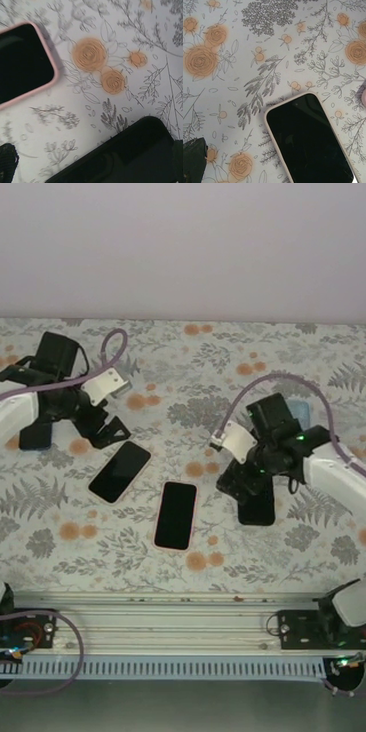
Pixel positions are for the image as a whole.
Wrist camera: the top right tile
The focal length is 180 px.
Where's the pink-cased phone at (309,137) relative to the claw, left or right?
Right
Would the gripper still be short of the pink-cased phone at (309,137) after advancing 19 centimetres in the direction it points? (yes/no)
No
